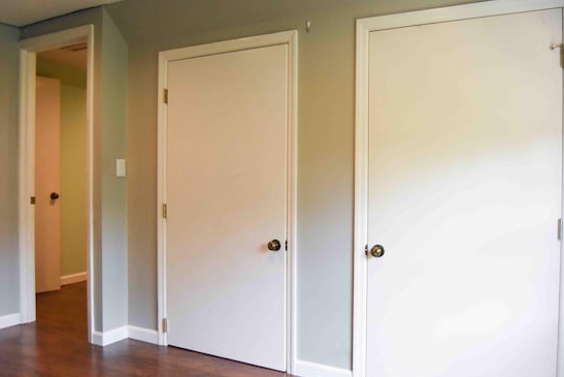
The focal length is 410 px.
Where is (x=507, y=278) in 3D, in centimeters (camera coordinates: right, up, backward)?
(119, -47, -211)

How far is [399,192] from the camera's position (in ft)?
7.67

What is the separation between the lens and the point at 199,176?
9.78ft

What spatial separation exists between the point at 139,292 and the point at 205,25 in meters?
2.07

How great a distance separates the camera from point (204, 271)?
2.97 m

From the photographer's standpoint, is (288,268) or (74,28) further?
(74,28)

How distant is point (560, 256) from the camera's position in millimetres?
2006

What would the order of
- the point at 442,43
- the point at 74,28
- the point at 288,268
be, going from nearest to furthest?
the point at 442,43, the point at 288,268, the point at 74,28

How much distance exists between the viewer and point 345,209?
2488 mm

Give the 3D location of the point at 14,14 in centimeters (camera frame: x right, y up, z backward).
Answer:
(-212, 138, -337)

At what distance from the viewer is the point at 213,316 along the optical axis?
292 cm

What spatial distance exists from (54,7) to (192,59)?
1.19 m

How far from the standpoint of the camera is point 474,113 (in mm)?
2164

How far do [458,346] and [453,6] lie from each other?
1857mm

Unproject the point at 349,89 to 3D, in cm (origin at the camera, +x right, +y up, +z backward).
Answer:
(41, 60, -247)

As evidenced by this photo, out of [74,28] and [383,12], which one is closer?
[383,12]

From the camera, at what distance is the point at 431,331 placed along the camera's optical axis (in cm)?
226

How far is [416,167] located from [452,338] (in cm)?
96

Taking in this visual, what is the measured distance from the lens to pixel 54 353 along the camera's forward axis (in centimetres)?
304

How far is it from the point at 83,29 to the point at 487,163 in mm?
3066

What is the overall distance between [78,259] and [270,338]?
3.55 meters

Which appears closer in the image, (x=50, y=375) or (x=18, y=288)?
(x=50, y=375)

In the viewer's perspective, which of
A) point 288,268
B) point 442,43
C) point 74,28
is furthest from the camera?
point 74,28
